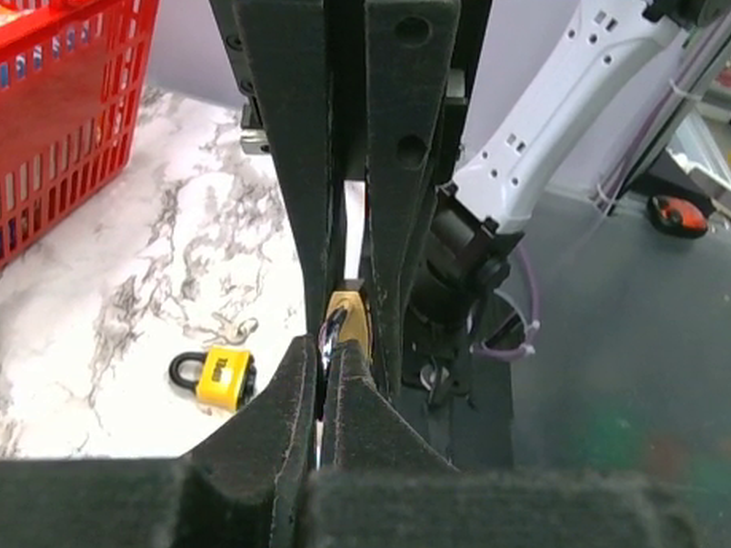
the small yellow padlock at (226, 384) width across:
4.6 cm.
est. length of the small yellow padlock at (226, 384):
7.0 cm.
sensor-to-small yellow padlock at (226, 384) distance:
49.0 cm.
